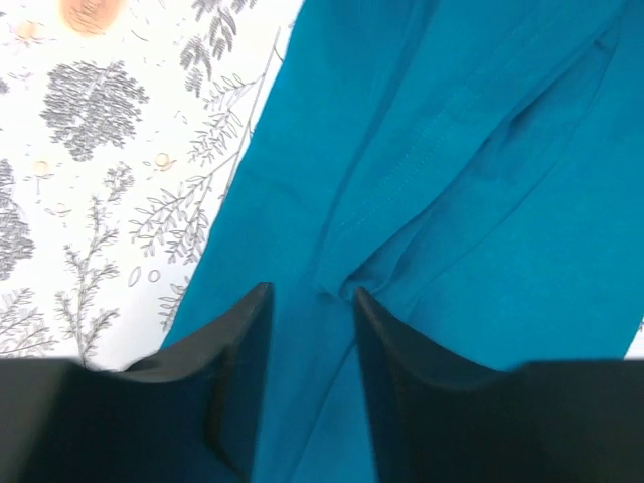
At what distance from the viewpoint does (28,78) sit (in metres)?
0.22

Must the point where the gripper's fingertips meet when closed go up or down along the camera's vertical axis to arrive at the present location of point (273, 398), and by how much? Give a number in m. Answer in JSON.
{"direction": "down", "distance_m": 0.057}

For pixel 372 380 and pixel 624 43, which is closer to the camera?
pixel 372 380

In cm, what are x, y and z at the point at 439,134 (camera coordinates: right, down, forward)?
(5.9, -5.3, 18.7)

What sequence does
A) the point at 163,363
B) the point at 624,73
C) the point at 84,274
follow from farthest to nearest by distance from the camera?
1. the point at 84,274
2. the point at 624,73
3. the point at 163,363

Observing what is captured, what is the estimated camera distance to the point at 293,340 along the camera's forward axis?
0.19 m

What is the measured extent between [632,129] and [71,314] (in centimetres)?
29.6

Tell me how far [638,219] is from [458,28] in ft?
0.40

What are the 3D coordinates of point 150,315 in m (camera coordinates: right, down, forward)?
(-0.087, 0.037, 0.208)

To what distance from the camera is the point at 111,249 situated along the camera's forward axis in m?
0.21

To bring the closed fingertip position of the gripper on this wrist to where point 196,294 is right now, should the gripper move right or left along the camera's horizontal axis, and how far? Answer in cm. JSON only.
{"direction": "left", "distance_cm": 5.8}

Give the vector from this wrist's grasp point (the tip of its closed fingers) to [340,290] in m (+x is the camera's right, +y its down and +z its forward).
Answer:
(0.014, 0.003, 0.037)

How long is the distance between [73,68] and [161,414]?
23.8 centimetres

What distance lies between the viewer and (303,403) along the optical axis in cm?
19.3

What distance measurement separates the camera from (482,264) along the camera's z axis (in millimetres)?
187

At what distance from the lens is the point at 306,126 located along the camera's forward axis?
19.5 cm

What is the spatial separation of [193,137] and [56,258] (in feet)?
0.33

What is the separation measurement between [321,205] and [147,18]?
0.14 meters

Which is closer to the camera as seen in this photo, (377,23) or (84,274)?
(377,23)

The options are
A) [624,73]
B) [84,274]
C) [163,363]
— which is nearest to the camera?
[163,363]

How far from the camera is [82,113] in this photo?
0.711ft

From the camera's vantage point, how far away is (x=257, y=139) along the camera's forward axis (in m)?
0.20

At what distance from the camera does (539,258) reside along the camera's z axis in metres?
0.18

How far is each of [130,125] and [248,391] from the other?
0.570 ft

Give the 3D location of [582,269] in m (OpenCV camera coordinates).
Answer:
(0.126, 0.011, 0.183)

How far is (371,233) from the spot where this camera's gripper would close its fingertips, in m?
0.05

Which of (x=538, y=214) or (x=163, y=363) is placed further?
(x=538, y=214)
